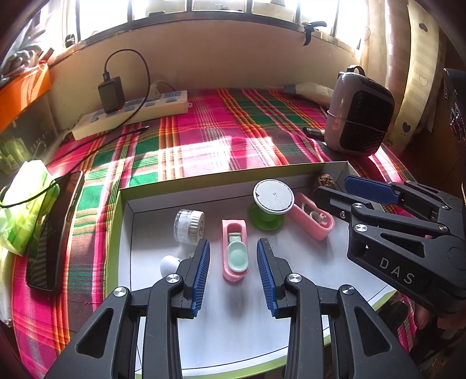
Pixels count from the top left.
Is the width of the grey round gadget seen at (274, 196) small enough for fingers that open to 0.07m? (yes/no)
=> yes
Picture the camera frozen in place: which way must the pink clip seen at (317, 224) move to reach the horizontal centre of the image?
=> left
Getting the power strip seen at (172, 103) to the grey round gadget seen at (274, 196) means moving it which way on screen, right or left?
=> right
